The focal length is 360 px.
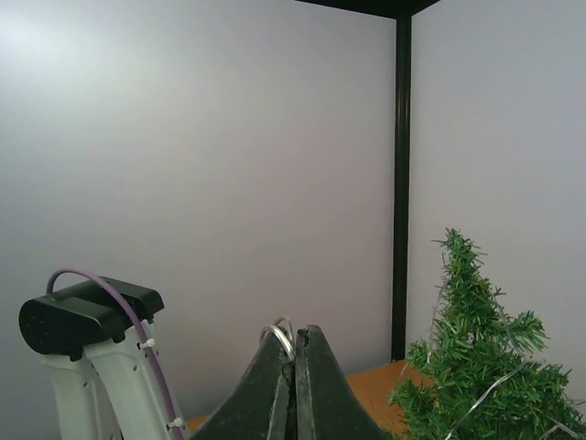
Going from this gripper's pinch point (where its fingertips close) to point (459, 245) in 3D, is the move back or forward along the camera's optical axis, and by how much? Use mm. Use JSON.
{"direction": "forward", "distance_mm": 234}

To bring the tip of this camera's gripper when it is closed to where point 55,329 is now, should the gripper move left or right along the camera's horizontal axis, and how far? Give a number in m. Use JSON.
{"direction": "left", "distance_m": 0.249}

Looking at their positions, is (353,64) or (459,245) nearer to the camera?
(459,245)

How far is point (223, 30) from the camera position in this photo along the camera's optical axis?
0.762 meters

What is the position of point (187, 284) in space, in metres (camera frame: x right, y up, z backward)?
(-0.233, -0.146, -0.792)

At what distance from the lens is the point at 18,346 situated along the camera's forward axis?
26.32 inches

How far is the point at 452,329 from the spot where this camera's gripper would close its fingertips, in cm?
32.9

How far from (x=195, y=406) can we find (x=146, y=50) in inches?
31.31

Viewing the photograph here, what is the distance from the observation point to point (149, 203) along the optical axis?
738mm

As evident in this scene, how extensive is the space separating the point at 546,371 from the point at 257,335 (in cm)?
65.3

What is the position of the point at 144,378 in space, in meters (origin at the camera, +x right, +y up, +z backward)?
(-0.160, -0.172, -0.382)

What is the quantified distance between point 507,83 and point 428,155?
248mm

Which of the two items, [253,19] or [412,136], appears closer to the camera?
[253,19]

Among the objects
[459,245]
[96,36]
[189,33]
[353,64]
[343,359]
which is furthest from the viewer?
[343,359]

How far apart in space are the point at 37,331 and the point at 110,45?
0.544 m

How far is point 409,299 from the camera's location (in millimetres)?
1030

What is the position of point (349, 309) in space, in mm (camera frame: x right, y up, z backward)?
(157, -253, -996)

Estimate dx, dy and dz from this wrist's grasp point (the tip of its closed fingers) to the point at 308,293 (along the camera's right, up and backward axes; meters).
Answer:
(0.039, -0.163, -0.836)

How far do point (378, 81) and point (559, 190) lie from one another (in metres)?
0.508

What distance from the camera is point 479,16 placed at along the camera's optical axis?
0.763m

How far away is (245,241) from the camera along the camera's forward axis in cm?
83.9

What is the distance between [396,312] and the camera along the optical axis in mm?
1055

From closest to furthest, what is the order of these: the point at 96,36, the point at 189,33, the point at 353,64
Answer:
the point at 96,36
the point at 189,33
the point at 353,64

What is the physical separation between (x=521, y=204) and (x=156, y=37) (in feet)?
2.624

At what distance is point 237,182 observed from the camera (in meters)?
0.814

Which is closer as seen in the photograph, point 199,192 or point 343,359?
point 199,192

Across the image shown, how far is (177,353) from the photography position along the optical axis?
801 mm
